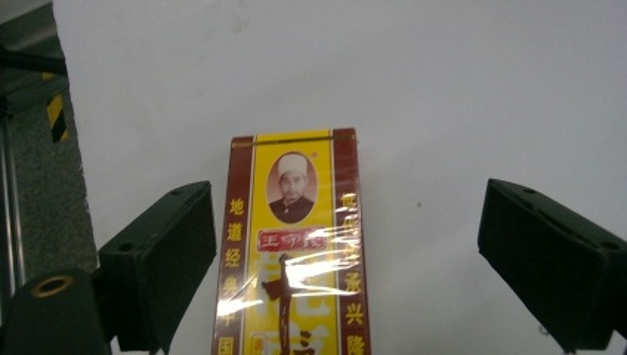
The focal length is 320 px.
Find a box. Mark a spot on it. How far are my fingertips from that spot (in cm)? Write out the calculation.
Where the fingertips would meet: pixel (343, 195), depth ≈ 11.2 cm
Box: pixel (293, 306), depth ≈ 11.9 cm
Forward = object depth − fingertip depth = 11.9 − 11.2 = 0.7 cm
Right of the fingertips ≈ -1.8 cm
Down from the fingertips ≈ 4.2 cm
Straight-line distance = √(forward² + right² + down²) = √(0.7² + (-1.8)² + 4.2²) = 4.6 cm
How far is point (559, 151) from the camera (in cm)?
15.3
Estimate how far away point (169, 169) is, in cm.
17.7
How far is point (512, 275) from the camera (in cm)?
8.5
